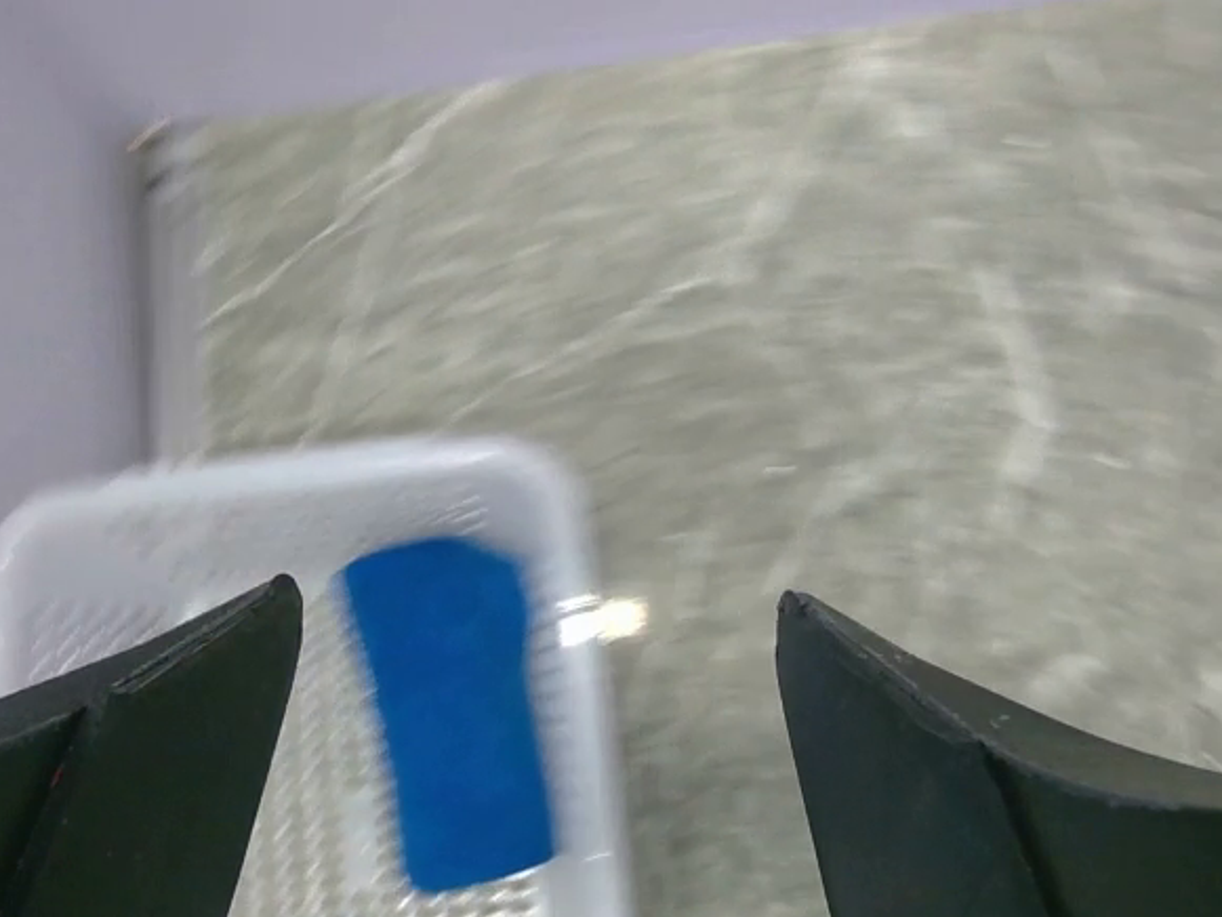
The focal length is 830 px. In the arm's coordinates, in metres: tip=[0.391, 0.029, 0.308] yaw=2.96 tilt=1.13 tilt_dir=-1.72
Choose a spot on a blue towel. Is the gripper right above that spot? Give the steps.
Blue towel: pixel (438, 608)
Where the gripper would land: (584, 666)
Error right in the image ≈ -0.070 m
Error up in the image ≈ 0.028 m
Image right, in the arm's axes = (cos(yaw), sin(yaw)) = (cos(2.96), sin(2.96)) = (-0.984, 0.181)
Image up, in the arm's axes = (-sin(yaw), cos(yaw)) = (-0.181, -0.984)
Move = error right × image right + error up × image up = -0.070 × (-0.984, 0.181) + 0.028 × (-0.181, -0.984) = (0.064, -0.040) m
New position = tip + move = (0.391, 0.029) + (0.064, -0.040) = (0.455, -0.011) m
Length of the move = √(0.064² + (-0.040)²) = 0.075 m
Lined up (within 0.02 m)? 0.075 ≥ 0.02, so no
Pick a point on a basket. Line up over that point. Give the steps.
Basket: pixel (93, 566)
Where the gripper would land: (584, 666)
Error right in the image ≈ -0.235 m
Error up in the image ≈ 0.045 m
Image right, in the arm's axes = (cos(yaw), sin(yaw)) = (cos(2.96), sin(2.96)) = (-0.984, 0.181)
Image up, in the arm's axes = (-sin(yaw), cos(yaw)) = (-0.181, -0.984)
Move = error right × image right + error up × image up = -0.235 × (-0.984, 0.181) + 0.045 × (-0.181, -0.984) = (0.223, -0.087) m
New position = tip + move = (0.391, 0.029) + (0.223, -0.087) = (0.614, -0.058) m
Length of the move = √(0.223² + (-0.087)²) = 0.239 m
Lined up before the move (within 0.02 m)? 0.239 ≥ 0.02, so no
